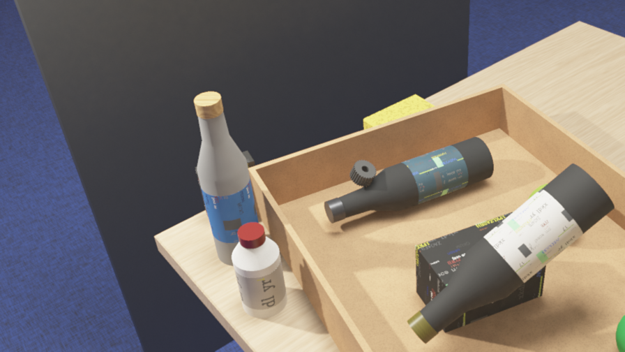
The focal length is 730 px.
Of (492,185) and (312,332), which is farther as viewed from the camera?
(492,185)

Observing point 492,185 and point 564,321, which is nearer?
point 564,321

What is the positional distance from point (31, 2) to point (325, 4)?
0.534m

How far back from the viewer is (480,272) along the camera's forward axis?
72.2 cm

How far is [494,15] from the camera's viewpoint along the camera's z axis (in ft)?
9.092

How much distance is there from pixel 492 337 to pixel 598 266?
0.566 feet

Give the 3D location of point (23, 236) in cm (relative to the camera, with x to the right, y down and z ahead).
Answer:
(-79.1, 16.5, 200.9)

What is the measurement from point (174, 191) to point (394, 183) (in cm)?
54.4

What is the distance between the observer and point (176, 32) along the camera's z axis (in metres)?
1.206

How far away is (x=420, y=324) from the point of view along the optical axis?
0.742 meters

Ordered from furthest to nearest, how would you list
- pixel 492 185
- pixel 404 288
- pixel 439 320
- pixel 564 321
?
pixel 492 185
pixel 404 288
pixel 564 321
pixel 439 320

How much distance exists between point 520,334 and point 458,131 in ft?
1.205

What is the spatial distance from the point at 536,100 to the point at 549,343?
0.492 meters

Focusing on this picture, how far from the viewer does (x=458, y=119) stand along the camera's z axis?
106.8 cm

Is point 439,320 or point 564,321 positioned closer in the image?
point 439,320

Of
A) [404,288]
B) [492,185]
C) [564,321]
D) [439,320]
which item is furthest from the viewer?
[492,185]

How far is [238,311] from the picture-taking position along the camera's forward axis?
2.865ft

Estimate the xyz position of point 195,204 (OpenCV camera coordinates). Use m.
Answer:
(-0.223, 0.055, 1.399)

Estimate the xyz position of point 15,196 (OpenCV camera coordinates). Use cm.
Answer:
(-87.2, 6.0, 215.9)

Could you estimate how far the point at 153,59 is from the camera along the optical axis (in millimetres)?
1203

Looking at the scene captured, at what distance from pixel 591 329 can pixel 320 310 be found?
0.973ft

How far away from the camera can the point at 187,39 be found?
1.225 meters

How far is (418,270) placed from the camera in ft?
2.741
